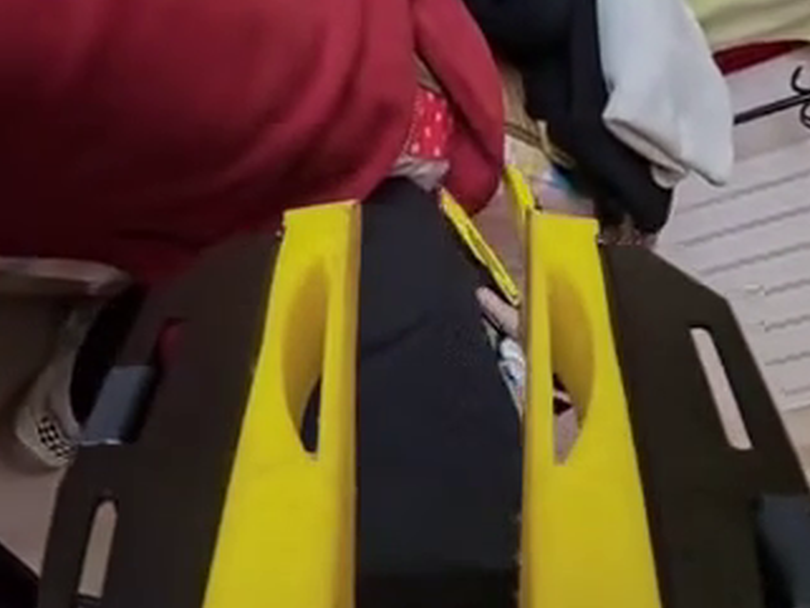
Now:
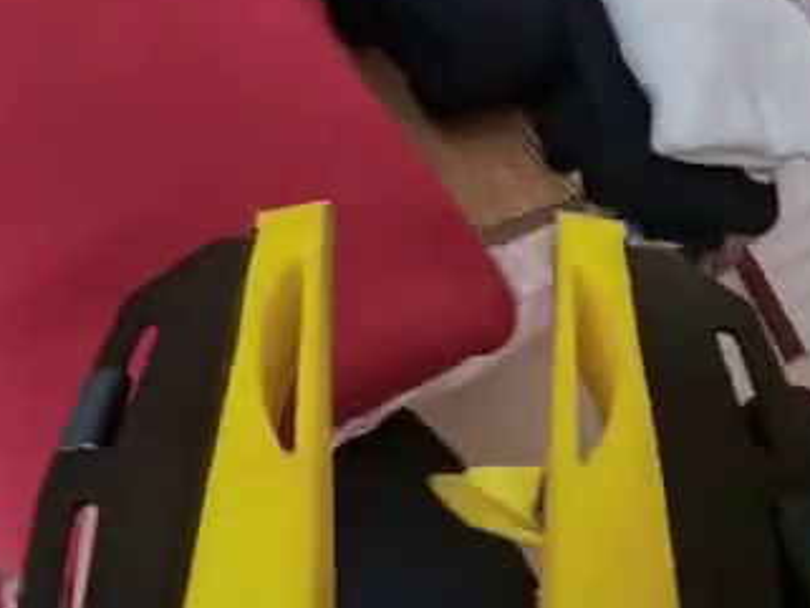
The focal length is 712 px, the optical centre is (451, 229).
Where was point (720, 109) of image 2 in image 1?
[653, 108]
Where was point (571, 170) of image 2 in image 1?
[540, 118]
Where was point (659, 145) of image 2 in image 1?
[607, 117]
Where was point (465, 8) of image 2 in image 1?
out of view
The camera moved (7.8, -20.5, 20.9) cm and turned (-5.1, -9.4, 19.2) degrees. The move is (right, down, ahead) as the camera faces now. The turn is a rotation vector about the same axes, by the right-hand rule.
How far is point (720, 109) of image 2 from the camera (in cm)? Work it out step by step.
Match in image 1: (653, 108)
Lens distortion: too large to triangulate
Depth ≈ 54.1 cm
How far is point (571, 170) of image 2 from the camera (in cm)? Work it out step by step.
Match in image 1: (540, 118)
Lens distortion: small
With the camera's turn undone = (540, 118) rotated by (5.1, 9.4, -19.2) degrees = (608, 4)
Parallax in y = 4 - 170 = -166 px
Pixels from centre = 4 - 229 = -225 px
Depth = (focal length · move down - pixels from centre · move ahead) / parallax = (712 · (-20.5) - (-225) · 20.9) / (-166) = (-14596 - (-4702.5)) / (-166) = -9893.5 / (-166) = 59.6 cm
